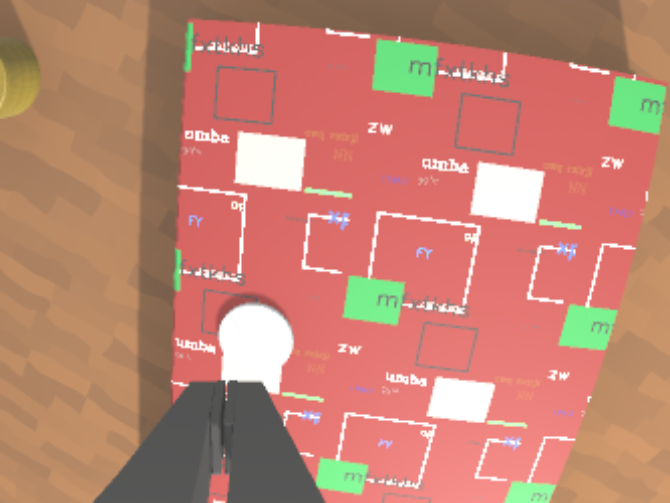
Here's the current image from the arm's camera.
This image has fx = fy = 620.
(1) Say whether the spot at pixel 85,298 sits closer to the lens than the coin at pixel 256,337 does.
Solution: No.
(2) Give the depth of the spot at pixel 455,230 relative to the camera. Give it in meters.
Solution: 0.183 metres.
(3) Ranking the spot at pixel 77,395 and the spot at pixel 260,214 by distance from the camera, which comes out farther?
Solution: The spot at pixel 77,395.
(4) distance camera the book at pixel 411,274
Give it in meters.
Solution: 0.189 metres.
